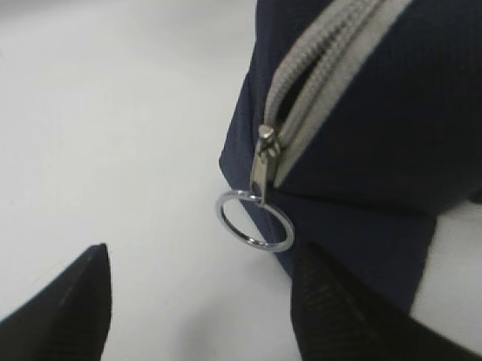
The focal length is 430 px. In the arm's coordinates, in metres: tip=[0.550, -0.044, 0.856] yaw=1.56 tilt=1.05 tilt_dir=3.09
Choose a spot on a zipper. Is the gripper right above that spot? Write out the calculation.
Zipper: pixel (341, 38)
Where the gripper would land: (183, 356)
Gap right in the picture ≈ 0.028 m
Gap up in the picture ≈ 0.033 m
Picture right, in the arm's axes = (cos(yaw), sin(yaw)) = (cos(1.56), sin(1.56)) = (0.011, 1.000)
Picture up, in the arm's axes = (-sin(yaw), cos(yaw)) = (-1.000, 0.011)
Move = gap right × picture right + gap up × picture up = 0.028 × (0.011, 1.000) + 0.033 × (-1.000, 0.011) = (-0.033, 0.028) m
Goal = tip + move = (0.550, -0.044) + (-0.033, 0.028) = (0.517, -0.016) m
Length of the move = √((-0.033)² + 0.028²) = 0.043 m
Lined up (within 0.02 m)? 0.043 ≥ 0.02, so no
